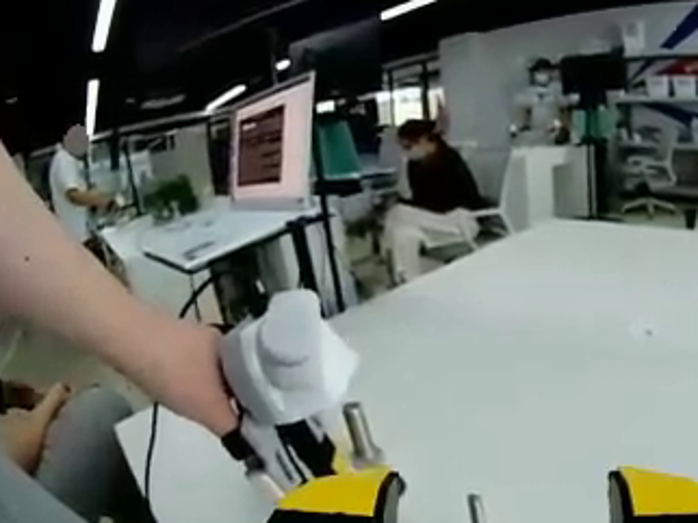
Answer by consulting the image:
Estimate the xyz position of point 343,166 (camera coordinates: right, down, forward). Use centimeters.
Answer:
(-4.0, -48.5, 233.1)

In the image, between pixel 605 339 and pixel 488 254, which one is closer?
pixel 605 339

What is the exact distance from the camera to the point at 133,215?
3.857 m

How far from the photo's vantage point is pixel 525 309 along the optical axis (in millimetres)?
679

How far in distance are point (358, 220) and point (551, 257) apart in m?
2.488

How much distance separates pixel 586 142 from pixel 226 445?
14.478 feet

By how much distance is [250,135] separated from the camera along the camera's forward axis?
3.237 feet

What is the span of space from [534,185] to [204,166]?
370.6 cm

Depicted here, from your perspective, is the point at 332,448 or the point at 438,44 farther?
the point at 438,44

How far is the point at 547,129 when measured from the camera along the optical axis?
16.054 ft

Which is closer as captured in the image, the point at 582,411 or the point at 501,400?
the point at 582,411

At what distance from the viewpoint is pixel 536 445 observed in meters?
0.379

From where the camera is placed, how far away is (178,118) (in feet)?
16.670

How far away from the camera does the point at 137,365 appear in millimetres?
269

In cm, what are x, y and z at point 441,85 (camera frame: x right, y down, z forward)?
(126.0, -262.8, 639.1)

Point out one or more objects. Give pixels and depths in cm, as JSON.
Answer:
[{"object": "stud", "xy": [475, 521], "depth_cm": 27.2}]

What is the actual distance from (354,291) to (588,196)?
8.417 feet

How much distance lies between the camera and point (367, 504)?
0.089 metres
